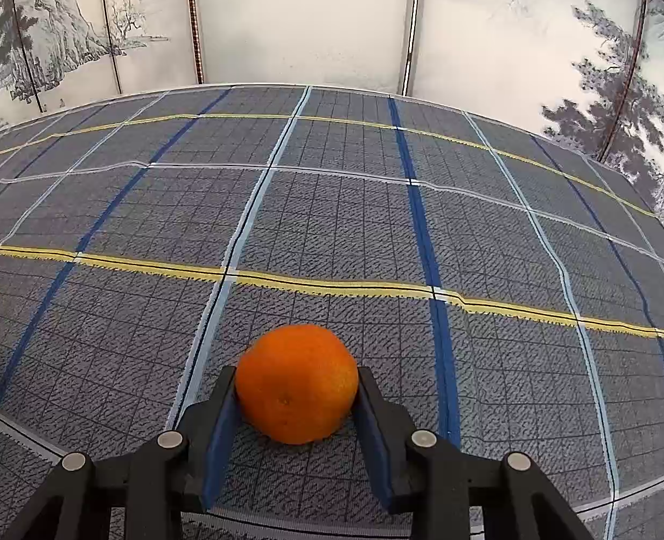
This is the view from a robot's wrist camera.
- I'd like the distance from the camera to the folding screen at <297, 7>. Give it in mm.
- Around 552 millimeters.
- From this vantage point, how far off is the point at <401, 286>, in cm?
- That's 16.4 centimeters.
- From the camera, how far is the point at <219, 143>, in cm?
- The depth is 26.1 centimeters.
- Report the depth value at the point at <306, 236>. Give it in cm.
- Approximately 18.4 centimeters.
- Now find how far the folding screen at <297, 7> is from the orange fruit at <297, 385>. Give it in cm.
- About 75.9 centimeters.
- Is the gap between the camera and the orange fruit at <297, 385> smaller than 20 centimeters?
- Yes
